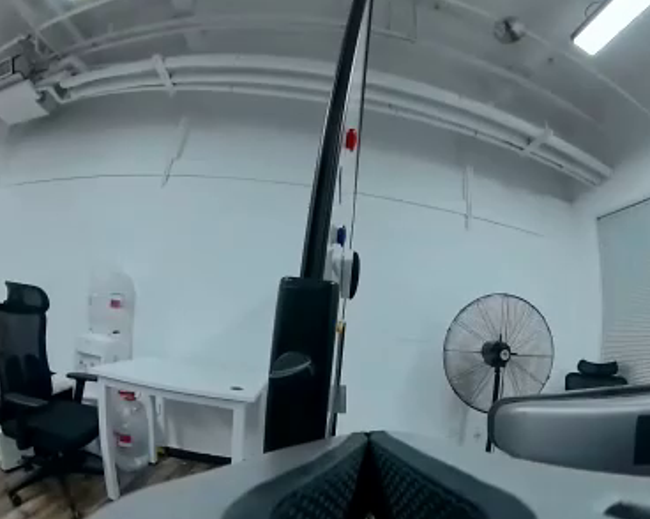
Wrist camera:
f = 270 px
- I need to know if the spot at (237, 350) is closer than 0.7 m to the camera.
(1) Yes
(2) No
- (2) No
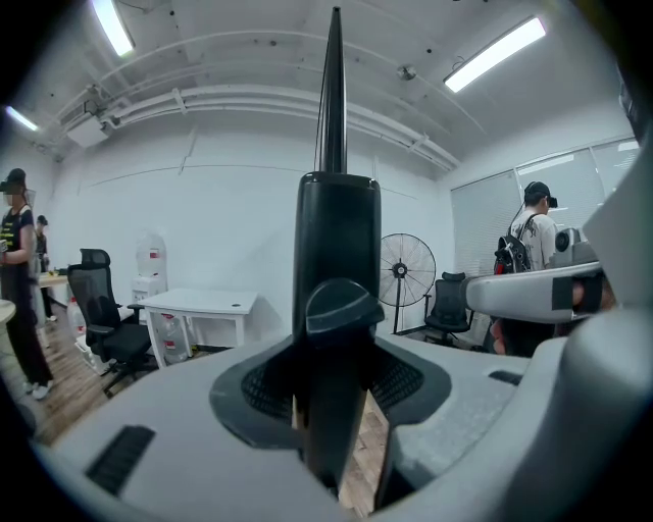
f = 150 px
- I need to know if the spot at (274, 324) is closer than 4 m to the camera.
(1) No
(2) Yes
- (2) Yes
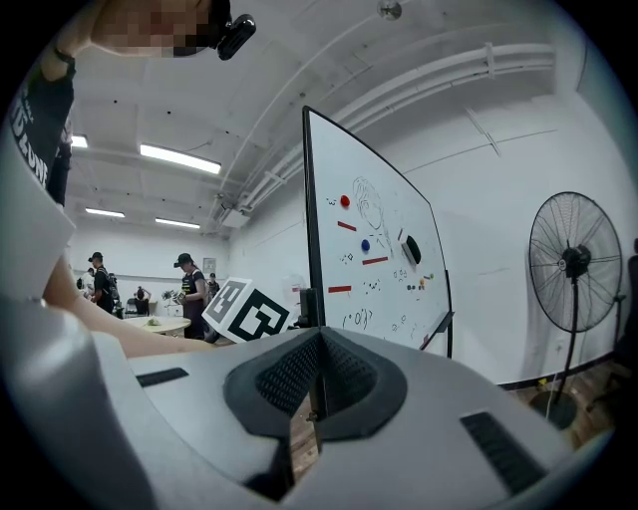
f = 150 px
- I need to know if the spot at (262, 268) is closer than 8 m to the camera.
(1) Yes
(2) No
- (1) Yes
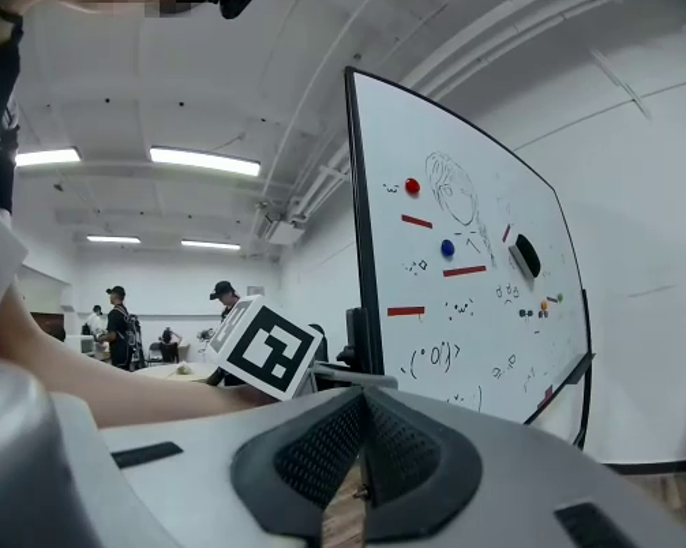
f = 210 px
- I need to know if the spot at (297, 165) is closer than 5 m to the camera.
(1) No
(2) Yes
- (2) Yes
